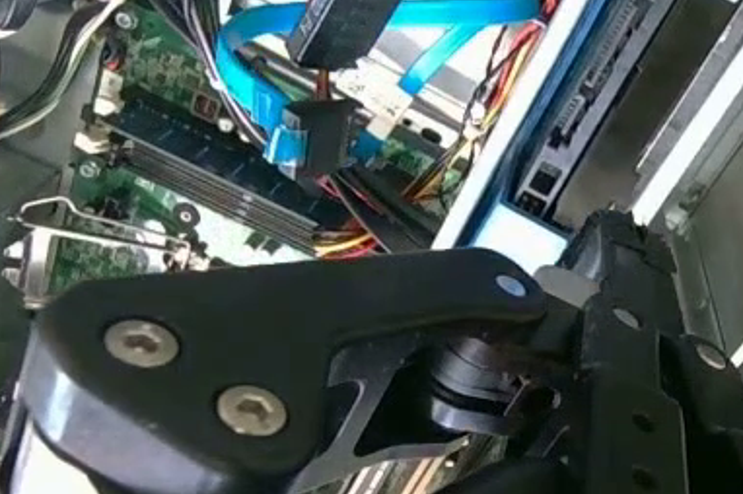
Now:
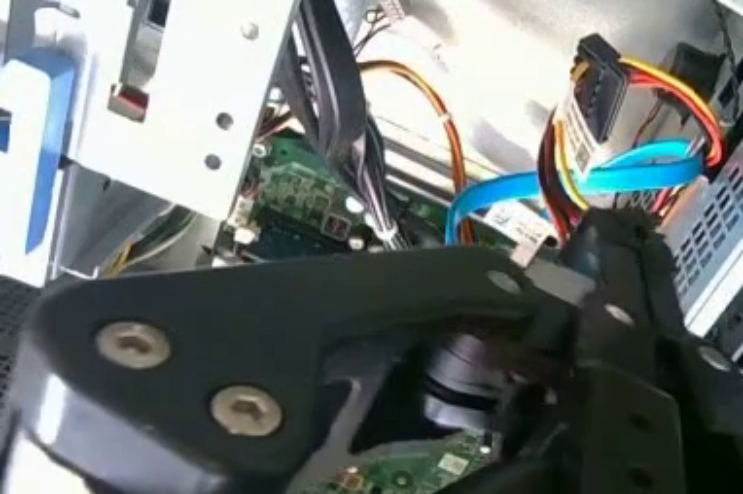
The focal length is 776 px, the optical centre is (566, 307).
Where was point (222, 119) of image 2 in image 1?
out of view
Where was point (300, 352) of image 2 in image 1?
on the gripper
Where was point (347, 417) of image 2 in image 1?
on the gripper
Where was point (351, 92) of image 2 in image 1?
out of view
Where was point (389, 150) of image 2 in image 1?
hidden
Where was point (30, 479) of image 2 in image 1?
on the gripper
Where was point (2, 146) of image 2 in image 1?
out of view
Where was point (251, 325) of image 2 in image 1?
on the gripper
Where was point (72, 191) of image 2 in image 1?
out of view
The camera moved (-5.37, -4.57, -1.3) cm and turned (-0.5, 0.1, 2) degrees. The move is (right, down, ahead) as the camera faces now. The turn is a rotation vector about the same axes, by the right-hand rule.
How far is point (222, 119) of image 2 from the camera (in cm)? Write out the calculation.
Same point in image 1: out of view, so can't triangulate
Depth: about 15.8 cm
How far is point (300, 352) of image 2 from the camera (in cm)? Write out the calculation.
Same point in image 1: it moves with the camera, so can't triangulate
Depth: about 8.1 cm
